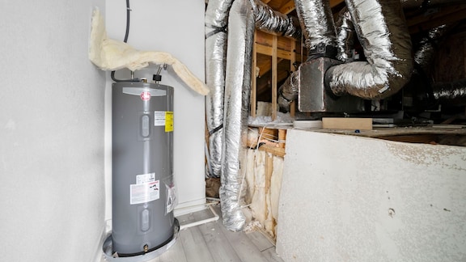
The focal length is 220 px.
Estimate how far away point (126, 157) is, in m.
1.739
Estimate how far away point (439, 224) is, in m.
1.082
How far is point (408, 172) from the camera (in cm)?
117.2
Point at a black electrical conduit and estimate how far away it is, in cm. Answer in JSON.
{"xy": [129, 10], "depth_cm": 215.5}
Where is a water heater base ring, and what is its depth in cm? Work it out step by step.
Position in the image: (138, 257)
Opposite edges: (104, 257), (175, 241)
Apparent size = sqrt((175 - 104)**2 + (257 - 241)**2) = 73 px
Actual size ~ 57.5 cm
Distance = focal length * actual size / apparent size = 220 * 57.5 / 73 = 173.3 cm
